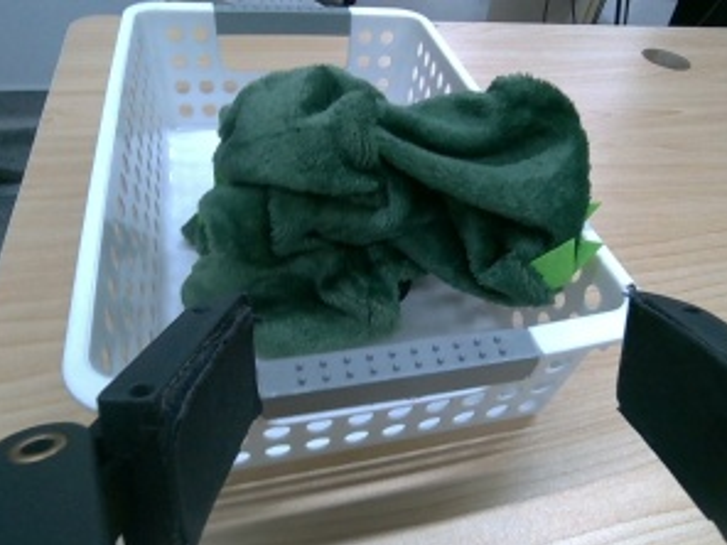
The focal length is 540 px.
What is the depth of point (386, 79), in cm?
35.0
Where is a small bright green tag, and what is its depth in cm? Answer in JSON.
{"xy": [566, 256], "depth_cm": 18.5}
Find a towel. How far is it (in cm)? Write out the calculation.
Pixel: (391, 204)
Opposite edges: (198, 207), (583, 222)
Size in pixels = sqrt((583 - 198)^2 + (222 - 207)^2) = 385 px
Physical size: about 14.3 cm
Distance = focal length * physical size / size in pixels = 540 * 14.3 / 385 = 20.1 cm
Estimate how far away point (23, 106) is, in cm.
132.6
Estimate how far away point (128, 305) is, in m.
0.188
